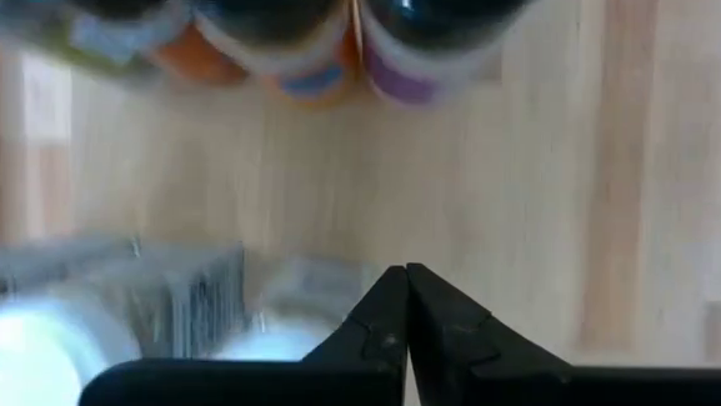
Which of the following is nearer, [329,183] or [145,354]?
[145,354]

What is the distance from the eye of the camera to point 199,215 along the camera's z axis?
0.206m

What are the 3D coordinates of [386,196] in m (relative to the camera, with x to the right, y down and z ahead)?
(0.013, -0.003, 0.202)

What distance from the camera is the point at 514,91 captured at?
0.240m

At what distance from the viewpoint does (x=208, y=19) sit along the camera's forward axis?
98 millimetres

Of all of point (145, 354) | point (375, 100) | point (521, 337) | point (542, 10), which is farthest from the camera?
point (542, 10)

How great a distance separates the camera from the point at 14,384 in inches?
3.93

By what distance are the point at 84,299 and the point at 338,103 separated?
13.0cm

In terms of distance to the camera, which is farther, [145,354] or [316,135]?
[316,135]

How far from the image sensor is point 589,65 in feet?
0.780

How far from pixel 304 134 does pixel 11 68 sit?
0.200m

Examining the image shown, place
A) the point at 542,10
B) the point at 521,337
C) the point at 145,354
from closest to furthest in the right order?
the point at 521,337 → the point at 145,354 → the point at 542,10

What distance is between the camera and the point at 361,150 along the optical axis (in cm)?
20.2

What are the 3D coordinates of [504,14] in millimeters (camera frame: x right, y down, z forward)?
(34, -44, 94)

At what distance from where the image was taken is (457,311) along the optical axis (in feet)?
0.243

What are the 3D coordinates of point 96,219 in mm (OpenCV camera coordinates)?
(-135, 8, 208)

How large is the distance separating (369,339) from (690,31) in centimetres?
28.5

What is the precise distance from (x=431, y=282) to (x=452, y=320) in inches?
0.76

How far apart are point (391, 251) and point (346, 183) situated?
4.1 centimetres

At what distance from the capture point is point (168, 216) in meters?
0.206

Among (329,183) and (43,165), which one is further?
(43,165)

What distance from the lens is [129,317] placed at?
0.116m
